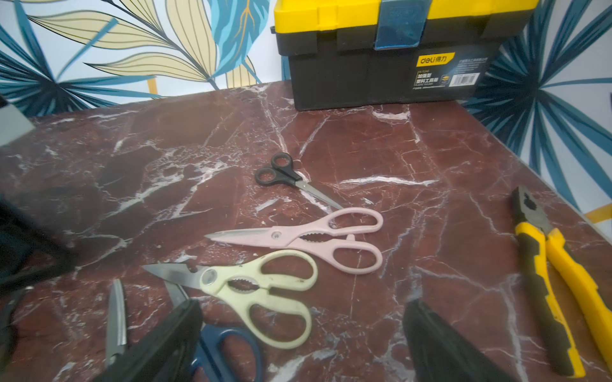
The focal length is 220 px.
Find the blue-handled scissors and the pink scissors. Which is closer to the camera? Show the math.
Blue-handled scissors: at (209, 360), depth ~ 18.3 cm
Pink scissors: at (281, 236), depth ~ 25.0 cm
Compare the depths: 18.3 < 25.0
Closer to the camera: blue-handled scissors
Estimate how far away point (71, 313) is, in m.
0.226
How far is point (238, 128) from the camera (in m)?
0.408
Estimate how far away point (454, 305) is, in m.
0.200
